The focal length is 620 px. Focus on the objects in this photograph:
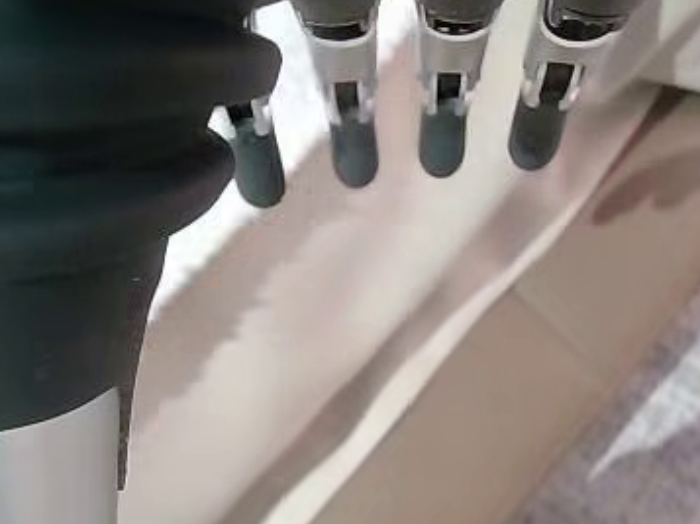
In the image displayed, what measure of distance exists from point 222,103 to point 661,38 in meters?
0.295

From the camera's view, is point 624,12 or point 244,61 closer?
point 244,61

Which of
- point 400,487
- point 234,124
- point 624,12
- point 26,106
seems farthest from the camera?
point 400,487

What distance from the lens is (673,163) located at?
0.320 meters

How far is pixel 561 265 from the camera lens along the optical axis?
1.006 feet

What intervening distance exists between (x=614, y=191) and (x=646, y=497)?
0.257 meters

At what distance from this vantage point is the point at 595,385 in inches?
11.45

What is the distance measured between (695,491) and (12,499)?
19.26 inches

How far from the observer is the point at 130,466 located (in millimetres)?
237

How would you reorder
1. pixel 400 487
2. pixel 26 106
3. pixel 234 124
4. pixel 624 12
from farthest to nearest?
1. pixel 400 487
2. pixel 234 124
3. pixel 624 12
4. pixel 26 106

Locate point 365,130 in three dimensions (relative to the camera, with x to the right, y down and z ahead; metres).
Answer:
(0.004, -0.035, 0.167)

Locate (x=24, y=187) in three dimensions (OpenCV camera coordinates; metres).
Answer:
(-0.028, -0.006, 0.055)

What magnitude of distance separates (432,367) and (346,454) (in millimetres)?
57

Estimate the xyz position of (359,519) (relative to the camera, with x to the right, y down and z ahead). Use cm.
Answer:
(0.5, 11.8, 28.0)

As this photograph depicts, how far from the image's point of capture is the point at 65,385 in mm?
65

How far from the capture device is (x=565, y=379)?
29.0 cm

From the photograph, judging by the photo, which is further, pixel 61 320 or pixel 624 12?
pixel 624 12

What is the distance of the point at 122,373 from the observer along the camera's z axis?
7.2 cm

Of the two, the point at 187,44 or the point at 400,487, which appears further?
the point at 400,487

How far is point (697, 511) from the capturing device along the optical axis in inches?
16.94

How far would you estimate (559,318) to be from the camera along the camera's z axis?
299mm

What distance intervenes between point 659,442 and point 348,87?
0.421 metres

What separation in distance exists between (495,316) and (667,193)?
0.113 metres
